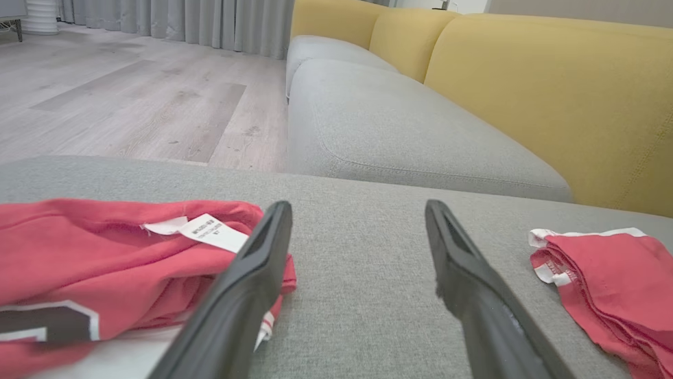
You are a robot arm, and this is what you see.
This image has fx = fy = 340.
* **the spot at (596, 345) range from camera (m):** 0.213
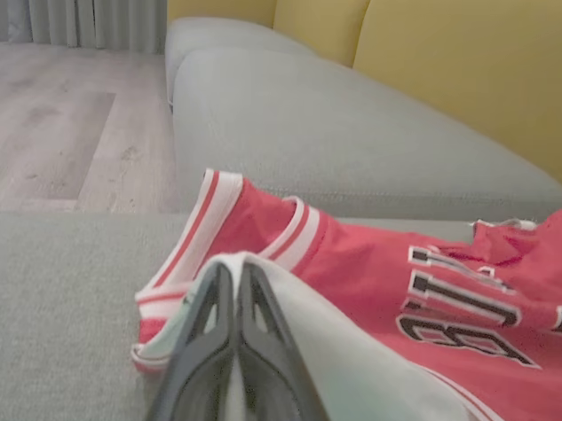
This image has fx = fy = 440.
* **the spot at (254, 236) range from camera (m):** 0.240
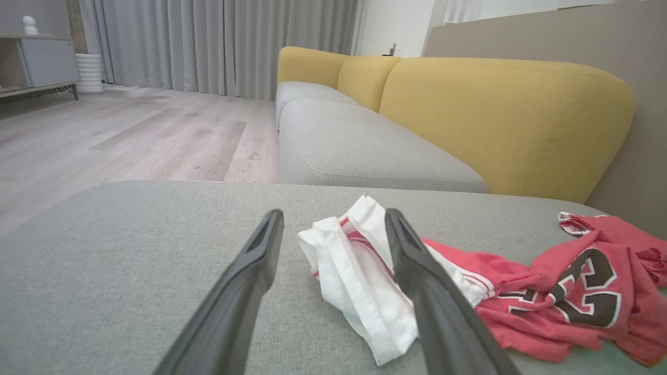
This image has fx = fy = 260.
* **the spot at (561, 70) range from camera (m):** 0.633
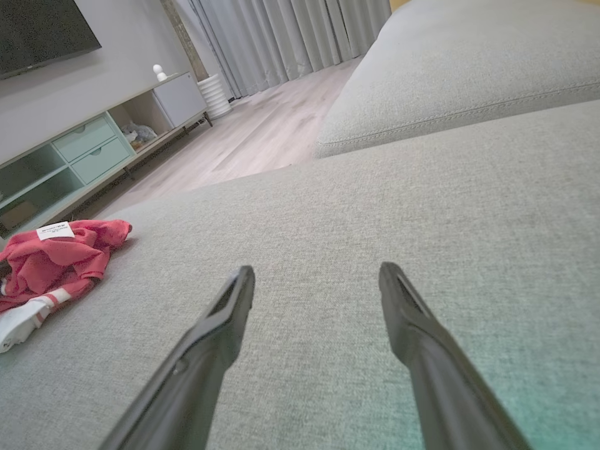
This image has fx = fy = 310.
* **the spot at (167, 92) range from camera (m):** 2.569
